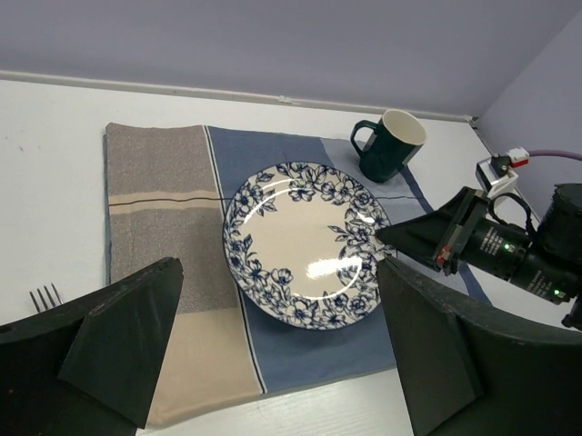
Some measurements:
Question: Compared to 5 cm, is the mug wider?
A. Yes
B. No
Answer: A

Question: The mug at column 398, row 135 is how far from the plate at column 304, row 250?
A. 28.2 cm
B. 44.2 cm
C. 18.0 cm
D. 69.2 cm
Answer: A

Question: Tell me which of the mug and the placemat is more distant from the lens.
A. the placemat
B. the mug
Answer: B

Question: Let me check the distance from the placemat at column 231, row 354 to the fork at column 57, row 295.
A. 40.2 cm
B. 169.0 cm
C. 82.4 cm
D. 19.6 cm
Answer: D

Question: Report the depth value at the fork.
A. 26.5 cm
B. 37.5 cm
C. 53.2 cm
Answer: B

